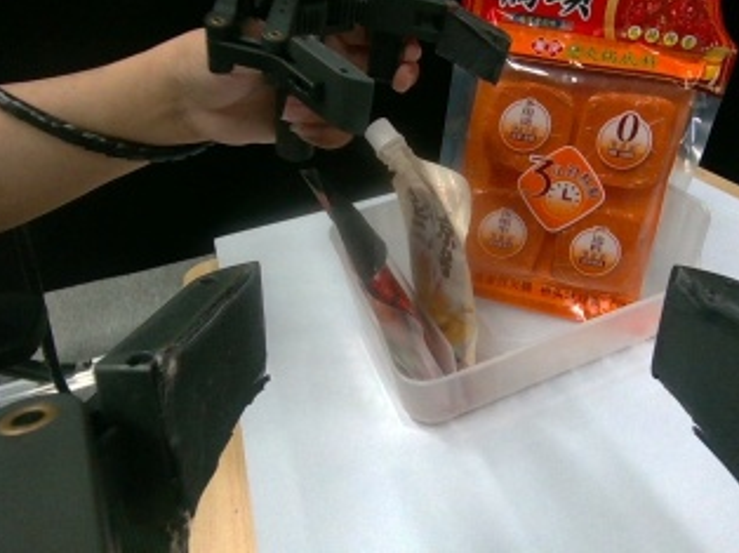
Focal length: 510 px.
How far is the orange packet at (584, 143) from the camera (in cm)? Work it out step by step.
True size: about 16.2 cm
Edge pixels: (448, 119), (675, 159)
Size in the image = sqrt((675 - 448)^2 + (159 - 119)^2) = 230 px
Depth = focal length * true size / size in the image = 510 * 16.2 / 230 = 35.9 cm
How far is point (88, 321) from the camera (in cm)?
157.3
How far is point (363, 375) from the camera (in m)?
0.37
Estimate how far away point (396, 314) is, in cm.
29.6
